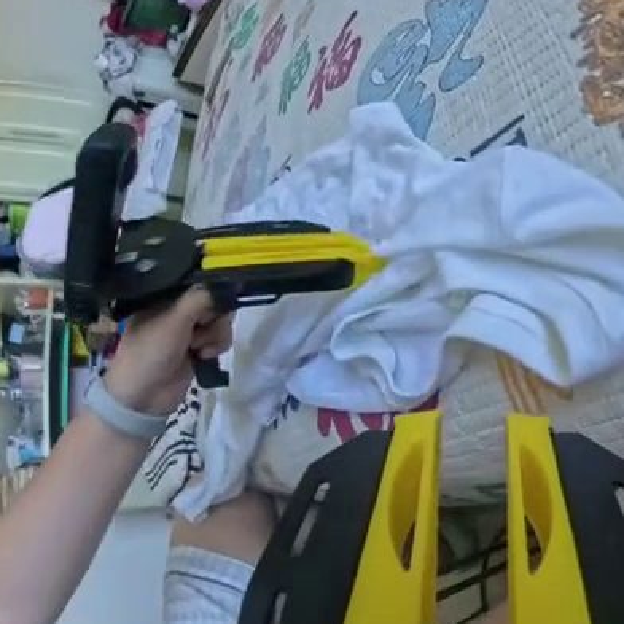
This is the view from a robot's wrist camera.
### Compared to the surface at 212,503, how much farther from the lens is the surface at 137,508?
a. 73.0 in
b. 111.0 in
a

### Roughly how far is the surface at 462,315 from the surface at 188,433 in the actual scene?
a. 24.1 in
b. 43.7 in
a

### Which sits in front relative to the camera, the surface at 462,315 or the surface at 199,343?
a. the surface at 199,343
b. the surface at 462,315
b

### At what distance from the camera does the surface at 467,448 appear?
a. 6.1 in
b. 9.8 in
b

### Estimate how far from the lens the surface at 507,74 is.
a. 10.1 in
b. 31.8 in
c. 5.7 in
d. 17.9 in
a

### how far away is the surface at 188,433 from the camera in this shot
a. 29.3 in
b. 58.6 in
a

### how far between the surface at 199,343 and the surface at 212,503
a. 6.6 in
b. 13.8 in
b

